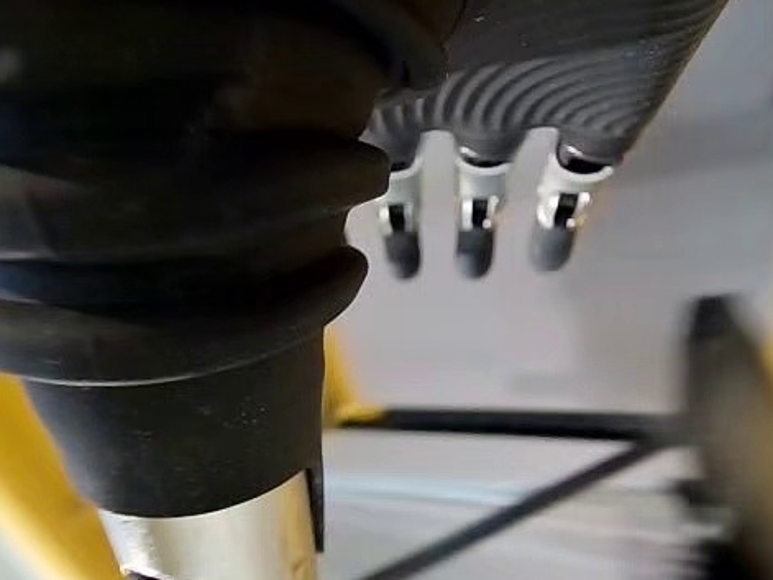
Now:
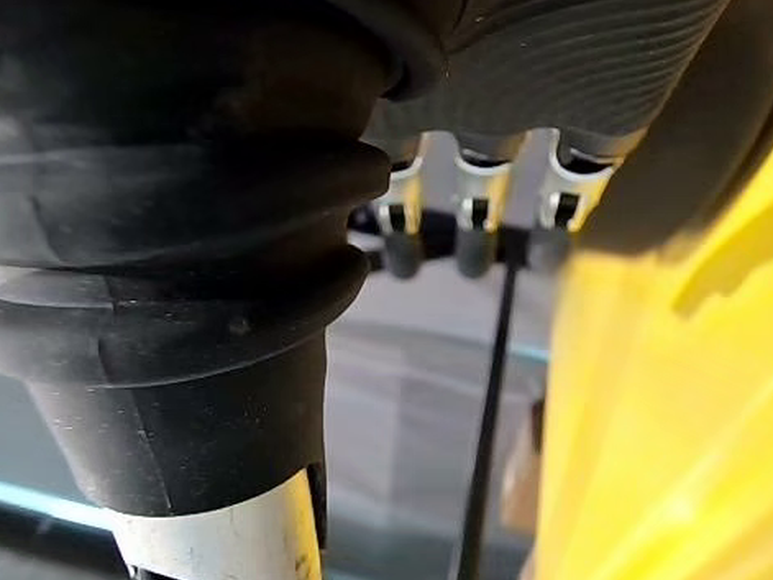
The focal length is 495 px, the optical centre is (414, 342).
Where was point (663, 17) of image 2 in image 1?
on the gripper
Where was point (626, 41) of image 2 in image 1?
on the gripper
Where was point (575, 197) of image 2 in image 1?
on the gripper
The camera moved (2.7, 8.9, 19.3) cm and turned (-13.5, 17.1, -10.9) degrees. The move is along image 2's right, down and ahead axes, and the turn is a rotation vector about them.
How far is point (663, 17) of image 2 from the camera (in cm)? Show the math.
Same point in image 1: it moves with the camera, so can't triangulate
Depth by eye ≈ 7.0 cm
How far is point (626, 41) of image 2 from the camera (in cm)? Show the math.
Same point in image 1: it moves with the camera, so can't triangulate
Depth by eye ≈ 7.4 cm
